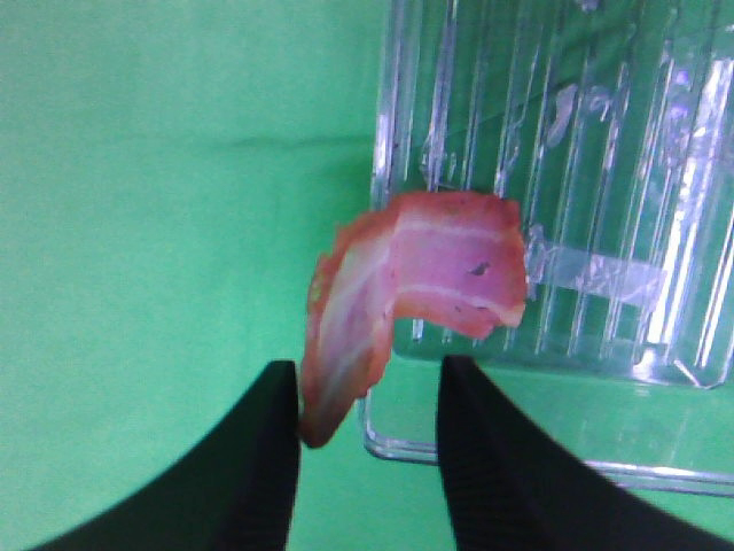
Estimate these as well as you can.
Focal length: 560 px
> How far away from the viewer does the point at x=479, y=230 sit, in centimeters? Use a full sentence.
The z-distance from the camera to the point at x=479, y=230 is 18.8 cm.
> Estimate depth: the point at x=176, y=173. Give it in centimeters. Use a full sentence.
The point at x=176, y=173 appears at a camera distance of 19.7 cm.
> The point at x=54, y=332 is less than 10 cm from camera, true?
nope
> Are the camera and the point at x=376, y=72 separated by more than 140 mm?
yep
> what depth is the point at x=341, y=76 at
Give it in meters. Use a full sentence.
The depth of the point at x=341, y=76 is 0.184 m.
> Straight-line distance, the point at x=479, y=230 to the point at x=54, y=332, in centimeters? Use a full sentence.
The point at x=479, y=230 and the point at x=54, y=332 sit about 16.4 cm from each other.
